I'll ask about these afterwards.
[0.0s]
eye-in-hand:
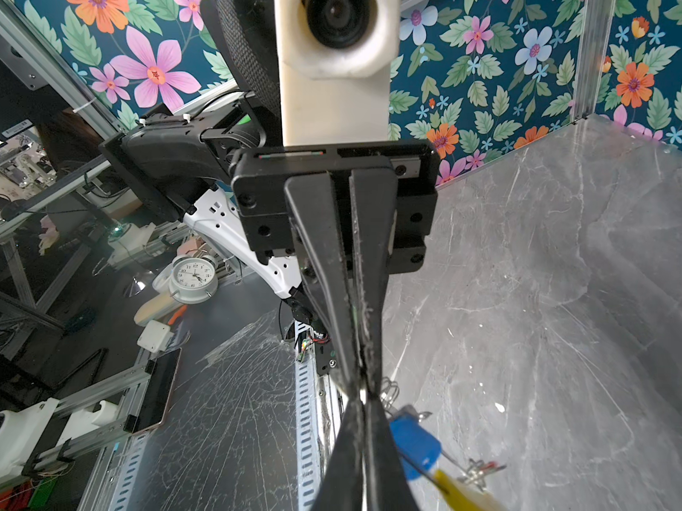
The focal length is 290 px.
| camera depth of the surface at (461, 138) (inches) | 29.0 |
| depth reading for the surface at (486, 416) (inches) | 15.5 |
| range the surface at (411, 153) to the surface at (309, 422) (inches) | 18.7 |
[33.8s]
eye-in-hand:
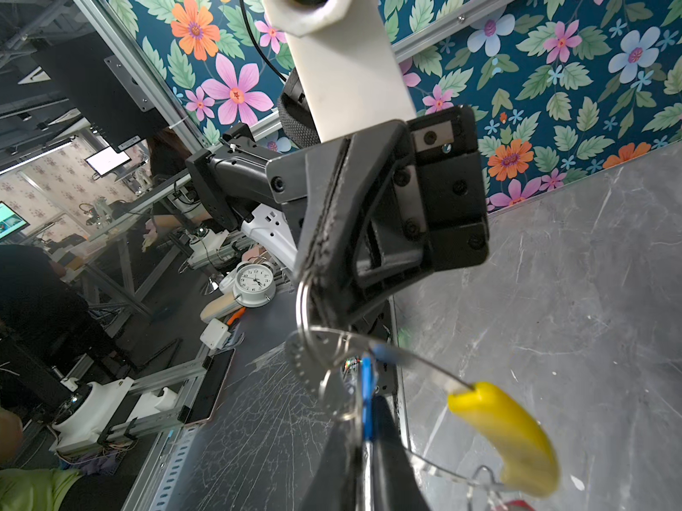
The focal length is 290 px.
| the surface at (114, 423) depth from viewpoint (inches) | 31.1 |
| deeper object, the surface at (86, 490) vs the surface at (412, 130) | surface at (86, 490) |
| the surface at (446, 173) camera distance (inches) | 5.1 |
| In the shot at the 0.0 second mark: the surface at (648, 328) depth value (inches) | 14.5 |
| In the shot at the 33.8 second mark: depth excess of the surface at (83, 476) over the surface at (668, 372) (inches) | 18.1 |
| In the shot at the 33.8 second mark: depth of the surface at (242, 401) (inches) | 25.1 |
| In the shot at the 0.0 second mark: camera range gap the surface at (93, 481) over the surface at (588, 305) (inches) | 7.9 |
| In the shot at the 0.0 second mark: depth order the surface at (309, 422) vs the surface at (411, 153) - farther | surface at (309, 422) |
